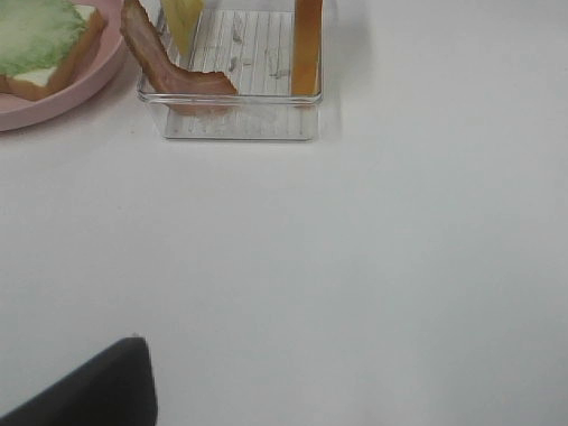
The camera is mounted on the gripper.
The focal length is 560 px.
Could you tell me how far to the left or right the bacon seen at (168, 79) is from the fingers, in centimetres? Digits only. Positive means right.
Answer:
-13.8
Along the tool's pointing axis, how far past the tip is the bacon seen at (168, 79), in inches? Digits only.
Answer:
13.5
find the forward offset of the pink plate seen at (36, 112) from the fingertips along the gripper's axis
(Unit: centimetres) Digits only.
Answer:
32.6
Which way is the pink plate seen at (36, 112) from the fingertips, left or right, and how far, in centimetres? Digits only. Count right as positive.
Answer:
-23.3
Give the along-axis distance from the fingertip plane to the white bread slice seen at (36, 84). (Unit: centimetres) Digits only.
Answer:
34.5
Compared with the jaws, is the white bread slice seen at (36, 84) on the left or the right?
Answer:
left
